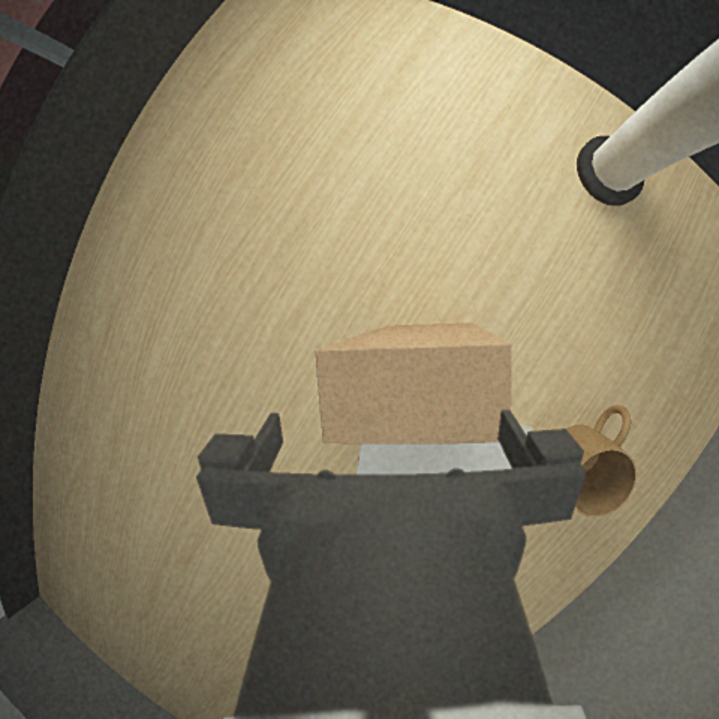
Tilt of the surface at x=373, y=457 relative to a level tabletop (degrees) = 0
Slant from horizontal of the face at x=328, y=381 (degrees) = 0
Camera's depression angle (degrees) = 75
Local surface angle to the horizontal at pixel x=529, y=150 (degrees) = 0
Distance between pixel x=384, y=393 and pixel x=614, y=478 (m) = 0.34
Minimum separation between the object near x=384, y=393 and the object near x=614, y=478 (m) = 0.14
